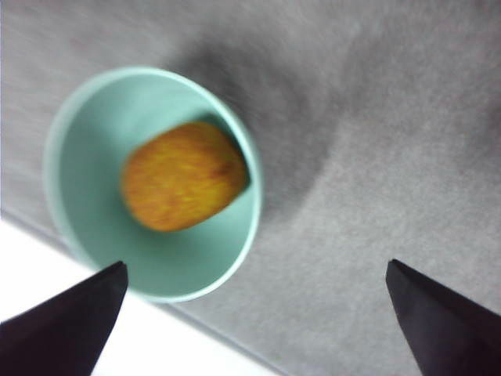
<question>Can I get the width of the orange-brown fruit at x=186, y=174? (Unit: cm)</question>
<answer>7.0 centimeters.</answer>
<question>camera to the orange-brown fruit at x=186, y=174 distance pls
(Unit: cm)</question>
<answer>18.6 centimeters.</answer>
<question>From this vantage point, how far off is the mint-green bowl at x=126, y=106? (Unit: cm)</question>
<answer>19.9 centimeters.</answer>
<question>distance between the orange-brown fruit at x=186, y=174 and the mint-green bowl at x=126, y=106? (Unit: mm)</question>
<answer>55 millimeters.</answer>
